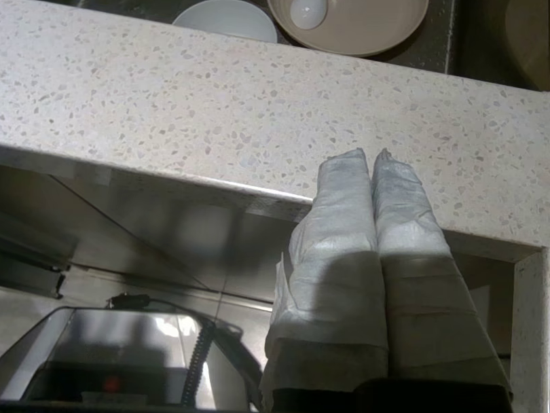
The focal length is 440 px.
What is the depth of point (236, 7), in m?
0.52
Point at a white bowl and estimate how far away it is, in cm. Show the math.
Pixel: (231, 17)
Endpoints: (187, 9), (273, 24)
Span in the image = sqrt((273 - 187)^2 + (24 - 9)^2) = 87 px
Real span ≈ 10.3 cm
Depth = focal length * real span / span in the image = 440 * 10.3 / 87 = 52.1 cm
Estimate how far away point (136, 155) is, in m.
0.26
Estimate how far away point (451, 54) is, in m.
0.57
